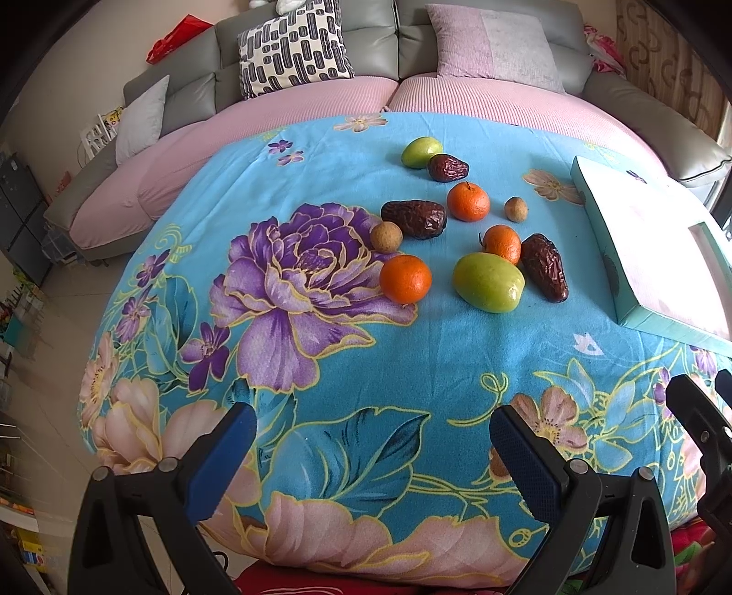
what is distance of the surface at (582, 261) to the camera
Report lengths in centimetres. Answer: 19.6 cm
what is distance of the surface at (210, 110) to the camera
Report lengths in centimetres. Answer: 82.2 cm
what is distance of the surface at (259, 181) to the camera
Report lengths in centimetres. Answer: 31.4 cm
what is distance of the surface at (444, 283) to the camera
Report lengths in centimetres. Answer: 20.2 cm
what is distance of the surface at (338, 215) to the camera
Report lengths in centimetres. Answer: 25.1 cm
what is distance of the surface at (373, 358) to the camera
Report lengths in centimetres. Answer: 17.8 cm
